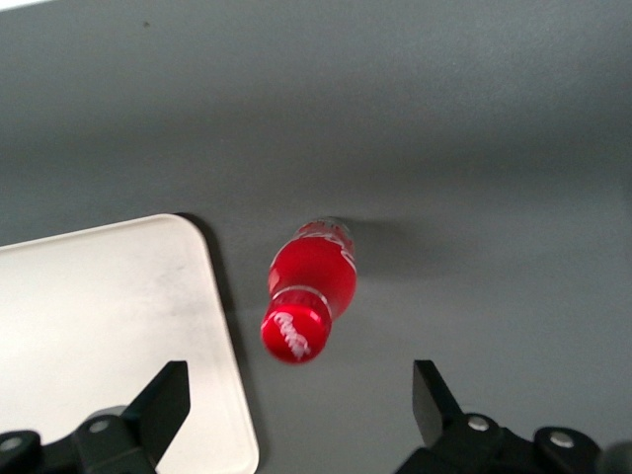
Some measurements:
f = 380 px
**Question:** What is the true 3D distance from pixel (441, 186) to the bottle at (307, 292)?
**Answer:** The bottle at (307, 292) lies at a distance from pixel (441, 186) of about 19.6cm.

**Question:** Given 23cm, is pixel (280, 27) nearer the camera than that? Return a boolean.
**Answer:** false

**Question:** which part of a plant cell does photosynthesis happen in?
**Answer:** the chloroplasts

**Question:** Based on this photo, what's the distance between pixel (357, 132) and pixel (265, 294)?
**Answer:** Straight-line distance, pixel (357, 132) to pixel (265, 294): 16.0cm.

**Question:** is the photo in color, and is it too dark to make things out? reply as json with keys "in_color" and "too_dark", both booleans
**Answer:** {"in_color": true, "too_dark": false}

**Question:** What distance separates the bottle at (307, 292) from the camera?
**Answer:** By my estimate, the bottle at (307, 292) is 16.3cm from the camera.

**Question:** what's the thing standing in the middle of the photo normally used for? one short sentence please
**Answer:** it's a bottle, normally used for holding a drink.

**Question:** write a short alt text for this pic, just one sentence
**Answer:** a red bottle on a grey surface beside a pale tray-like object, with black gripper fingers at the bottom edge.

